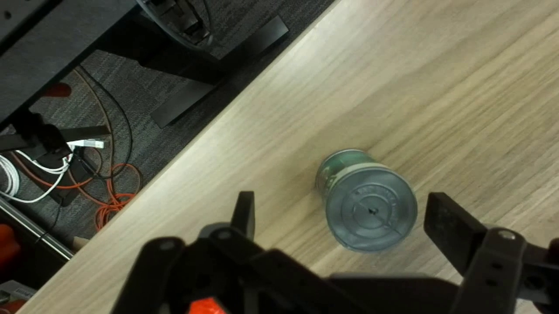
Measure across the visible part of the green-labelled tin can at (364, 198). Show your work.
Physical span ≈ 4.3 cm
Edge pixels: (325, 211), (409, 185)
Span in the image = √((409 − 325)² + (211 − 185)²) = 88 px
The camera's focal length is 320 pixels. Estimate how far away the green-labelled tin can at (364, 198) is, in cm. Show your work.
Distance = focal length × physical span / span in the image = 320 × 4.3 / 88 = 15.6 cm
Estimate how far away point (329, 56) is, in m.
0.209
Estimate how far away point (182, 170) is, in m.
0.225
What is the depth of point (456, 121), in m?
0.214
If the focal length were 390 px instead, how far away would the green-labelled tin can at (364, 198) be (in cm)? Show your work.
Distance = focal length × physical span / span in the image = 390 × 4.3 / 88 = 19.1 cm
